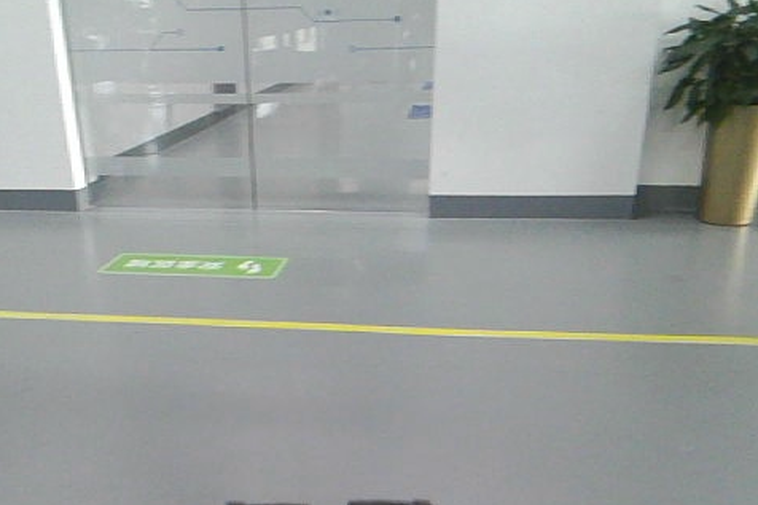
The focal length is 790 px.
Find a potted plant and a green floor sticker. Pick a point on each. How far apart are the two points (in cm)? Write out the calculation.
Potted plant: pixel (746, 61), depth: about 313.4 cm
Green floor sticker: pixel (265, 268), depth: about 309.1 cm
Offset in the image plane: about 205.3 cm
Depth offset = 313.4 - 309.1 = 4.3 cm
Distance = sqrt(offset in the image plane^2 + depth offset^2) = sqrt(205.3^2 + 4.3^2) = 205.3 cm
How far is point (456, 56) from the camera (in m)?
3.444
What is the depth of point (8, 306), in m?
2.776
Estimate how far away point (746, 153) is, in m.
3.304
